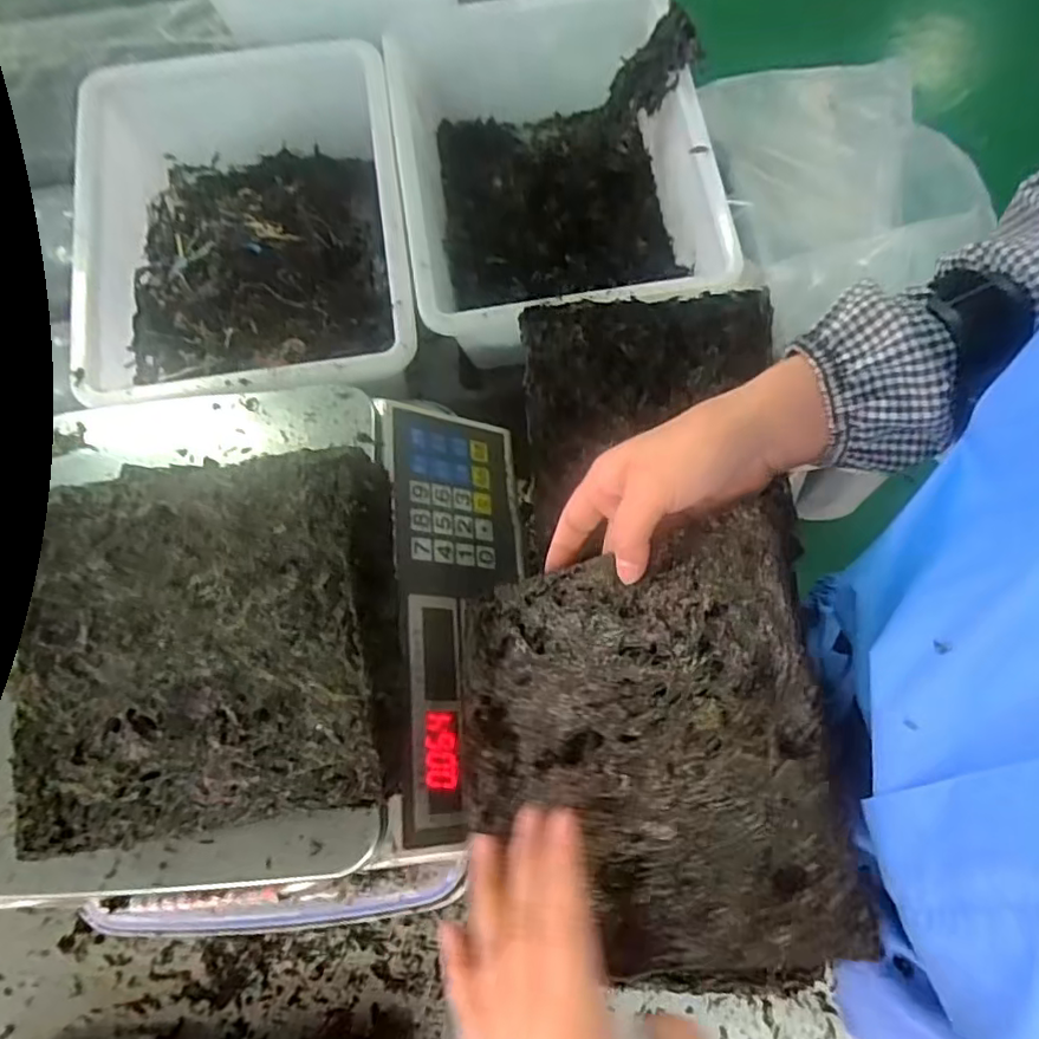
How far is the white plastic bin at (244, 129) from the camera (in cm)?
63.1
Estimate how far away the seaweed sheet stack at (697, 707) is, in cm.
32.1
